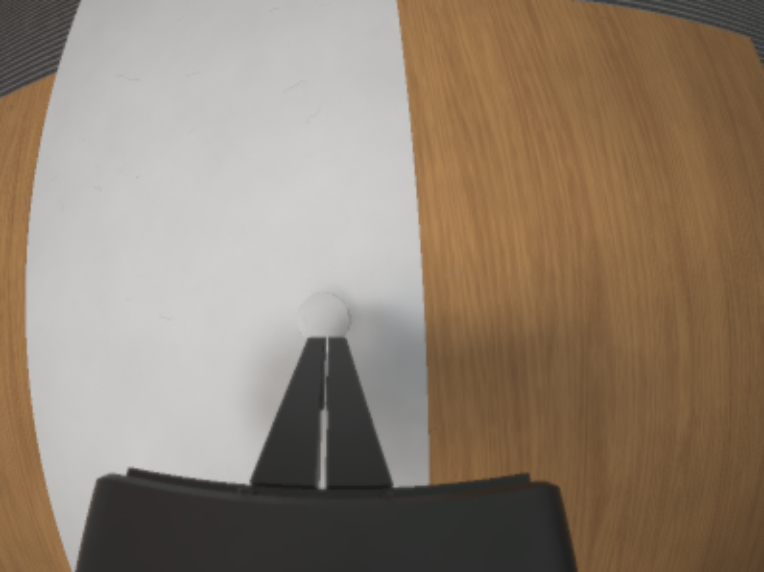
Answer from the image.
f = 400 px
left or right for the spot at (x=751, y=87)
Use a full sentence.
In the photo, the spot at (x=751, y=87) is found to the right of the gripper.
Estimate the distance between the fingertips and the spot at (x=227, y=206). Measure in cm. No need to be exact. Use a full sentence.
Measured at the fingertips, my distance to the spot at (x=227, y=206) is 8 cm.
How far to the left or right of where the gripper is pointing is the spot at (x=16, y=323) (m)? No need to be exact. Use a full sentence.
In the left-right direction, the spot at (x=16, y=323) is displaced from the claw by 0.18 m left.
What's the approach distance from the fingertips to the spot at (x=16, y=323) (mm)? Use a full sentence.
Only counting the approach direction, the spot at (x=16, y=323) is forward of the fingertip plane by 19 mm.
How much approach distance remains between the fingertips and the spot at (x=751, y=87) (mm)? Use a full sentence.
The gripper's remaining advance to be level with the spot at (x=751, y=87) is 108 mm.
